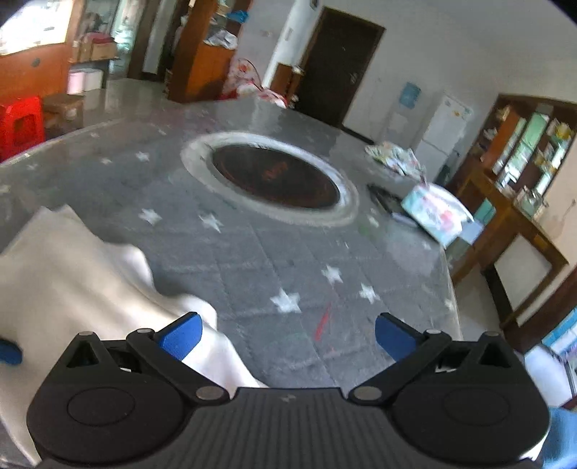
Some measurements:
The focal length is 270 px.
<question>Which of the two, the spot at pixel (128, 265) or the spot at pixel (489, 108), is further from the camera?</question>
<answer>The spot at pixel (489, 108)</answer>
<question>Which of the two, the spot at pixel (211, 95) or the spot at pixel (439, 309), is further from the camera?</question>
<answer>The spot at pixel (211, 95)</answer>
<question>Which of the two, the spot at pixel (132, 100) or the spot at pixel (159, 38), is further from the camera?</question>
<answer>The spot at pixel (159, 38)</answer>
<question>Given 2.1 meters, is the spot at pixel (485, 103) nearer the camera than that?</question>
<answer>No</answer>
<question>What's the distance between the spot at pixel (485, 103) and the spot at pixel (439, 309) in m?</question>
<answer>Around 4.52 meters</answer>
